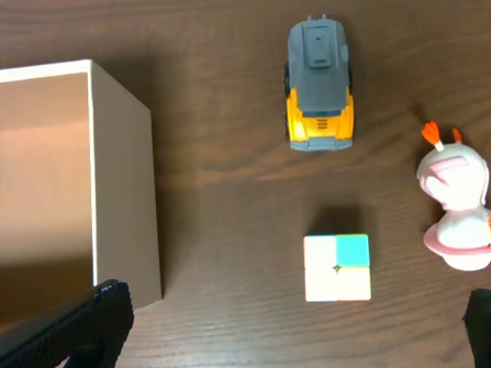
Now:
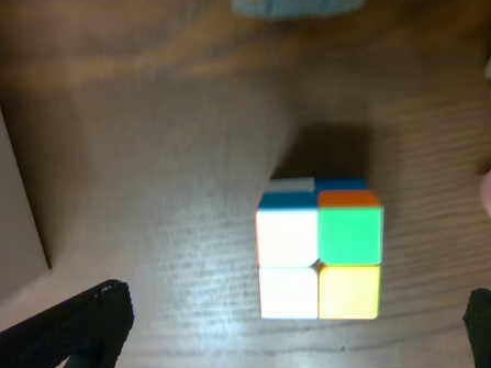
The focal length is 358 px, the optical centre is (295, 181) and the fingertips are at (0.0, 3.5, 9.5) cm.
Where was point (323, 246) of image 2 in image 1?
[339, 257]
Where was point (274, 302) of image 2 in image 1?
[313, 289]
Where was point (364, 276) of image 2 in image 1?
[361, 272]
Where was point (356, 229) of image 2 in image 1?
[355, 247]
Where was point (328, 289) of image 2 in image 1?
[343, 281]
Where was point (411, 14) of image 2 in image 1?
[375, 151]
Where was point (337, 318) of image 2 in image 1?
[349, 301]
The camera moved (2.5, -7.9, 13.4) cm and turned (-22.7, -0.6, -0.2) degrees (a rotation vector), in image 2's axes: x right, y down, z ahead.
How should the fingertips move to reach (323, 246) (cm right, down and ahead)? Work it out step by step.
Same point in image 1: (339, 257)
Lens distortion: small
Without the rotation = (339, 257) rotated by (22.7, 0.6, 0.2) degrees = (343, 113)
Shift in y = 113 - 246 = -133 px
Pixels from centre = 113 - 181 = -68 px
Depth = (focal length * move down - pixels from centre * move ahead) / shift = (358 * (-7.9) - (-68) * 13.4) / (-133) = (-2828.2 - (-911.2)) / (-133) = -1917 / (-133) = 14.4 cm
Right of the camera = (x - centre x) * depth / focal length = (323 - 295) * 14.4 / 358 = 1.1 cm
Down from the camera = (y - centre y) * depth / focal length = (246 - 181) * 14.4 / 358 = 2.6 cm
Offset = (right, down, depth) - fingertips = (1.1, 2.6, 14.4) - (0.0, 3.5, 9.5) = (1.1, -0.9, 4.9) cm
Would closing now pinch that exact spot? no
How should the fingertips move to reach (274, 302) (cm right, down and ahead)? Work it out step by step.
Same point in image 1: (313, 289)
Lens distortion: small
Without the rotation = (313, 289) rotated by (22.7, 0.6, 0.2) degrees = (316, 144)
Shift in y = 144 - 302 = -158 px
Pixels from centre = 144 - 181 = -37 px
Depth = (focal length * move down - pixels from centre * move ahead) / shift = (358 * (-7.9) - (-37) * 13.4) / (-158) = (-2828.2 - (-495.8)) / (-158) = -2332.4 / (-158) = 14.8 cm
Right of the camera = (x - centre x) * depth / focal length = (274 - 295) * 14.8 / 358 = -0.9 cm
Down from the camera = (y - centre y) * depth / focal length = (302 - 181) * 14.8 / 358 = 5.0 cm
Offset = (right, down, depth) - fingertips = (-0.9, 5.0, 14.8) - (0.0, 3.5, 9.5) = (-0.9, 1.5, 5.3) cm
Would closing now pinch that exact spot? no
